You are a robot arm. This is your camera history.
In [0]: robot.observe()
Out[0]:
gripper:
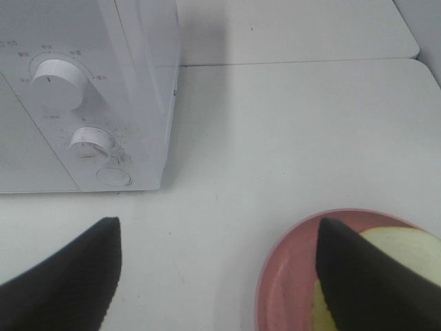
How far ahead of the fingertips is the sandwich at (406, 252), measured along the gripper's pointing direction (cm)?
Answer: 14.8 cm
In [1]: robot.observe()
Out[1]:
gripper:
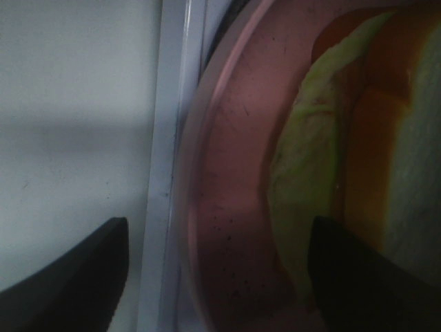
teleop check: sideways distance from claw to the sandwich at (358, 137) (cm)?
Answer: Right 5.7 cm
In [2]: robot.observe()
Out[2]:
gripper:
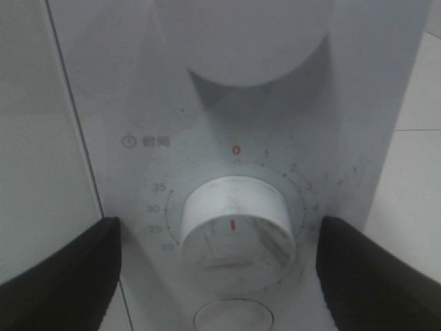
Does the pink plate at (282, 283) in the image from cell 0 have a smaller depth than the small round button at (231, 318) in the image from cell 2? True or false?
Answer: False
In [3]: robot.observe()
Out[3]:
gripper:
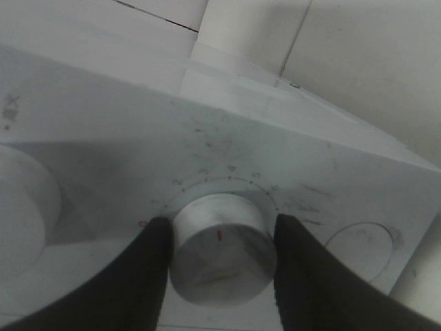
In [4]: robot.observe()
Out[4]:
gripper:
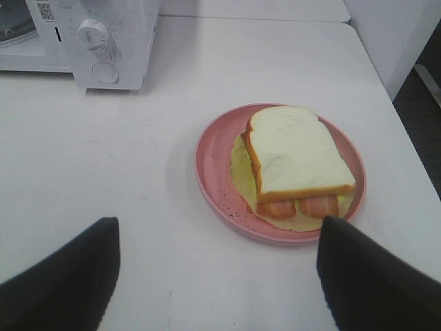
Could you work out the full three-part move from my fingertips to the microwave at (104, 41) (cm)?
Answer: Left 13.7 cm, up 4.8 cm, forward 35.5 cm
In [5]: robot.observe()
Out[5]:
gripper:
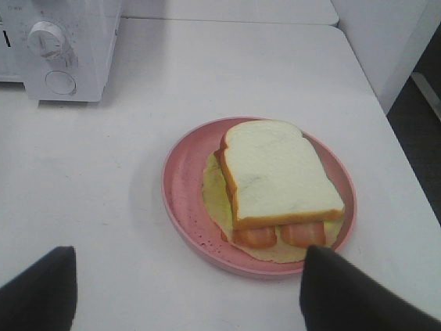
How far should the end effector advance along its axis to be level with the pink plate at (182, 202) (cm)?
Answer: 28.5 cm
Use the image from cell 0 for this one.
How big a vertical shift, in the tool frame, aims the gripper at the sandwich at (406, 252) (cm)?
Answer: Down 11.7 cm
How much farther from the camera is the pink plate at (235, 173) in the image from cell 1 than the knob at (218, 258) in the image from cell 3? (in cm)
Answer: 3.9 cm
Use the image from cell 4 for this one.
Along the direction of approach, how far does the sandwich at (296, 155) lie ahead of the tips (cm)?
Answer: 26.6 cm
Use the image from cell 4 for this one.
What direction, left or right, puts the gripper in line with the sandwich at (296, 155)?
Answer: Right
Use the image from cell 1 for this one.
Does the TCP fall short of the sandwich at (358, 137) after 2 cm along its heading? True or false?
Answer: True
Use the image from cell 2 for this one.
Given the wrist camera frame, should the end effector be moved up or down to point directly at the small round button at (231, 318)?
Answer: Down
